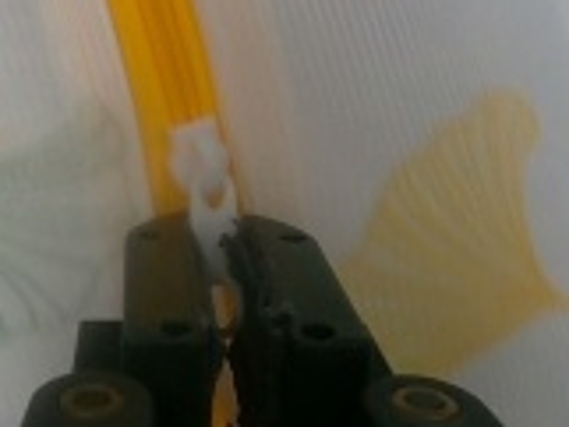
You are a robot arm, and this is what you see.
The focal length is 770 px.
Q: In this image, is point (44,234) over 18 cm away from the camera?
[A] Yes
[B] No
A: [B] No
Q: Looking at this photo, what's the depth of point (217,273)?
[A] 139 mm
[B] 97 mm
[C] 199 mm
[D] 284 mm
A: [B] 97 mm
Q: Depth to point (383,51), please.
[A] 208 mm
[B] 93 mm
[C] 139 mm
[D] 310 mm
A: [C] 139 mm
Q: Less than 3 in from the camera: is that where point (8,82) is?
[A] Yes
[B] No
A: [B] No
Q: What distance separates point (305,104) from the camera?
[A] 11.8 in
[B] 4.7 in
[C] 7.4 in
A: [B] 4.7 in
